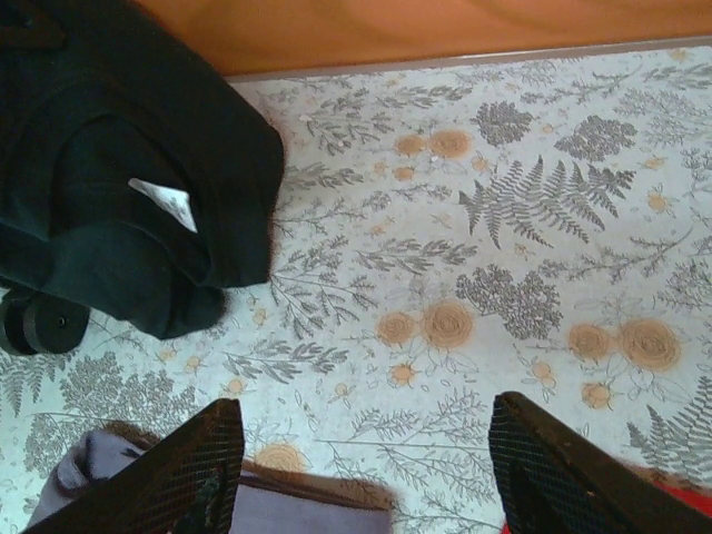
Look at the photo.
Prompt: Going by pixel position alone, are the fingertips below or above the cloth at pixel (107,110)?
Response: The fingertips appear below the cloth at pixel (107,110) in the frame.

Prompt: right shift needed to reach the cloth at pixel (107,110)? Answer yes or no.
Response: no

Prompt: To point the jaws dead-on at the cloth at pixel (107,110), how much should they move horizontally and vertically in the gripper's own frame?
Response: It's 15.9 cm left and 4.0 cm up in the gripper's frame.

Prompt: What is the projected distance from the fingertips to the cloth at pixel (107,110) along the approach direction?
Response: Around 21.3 cm to go.

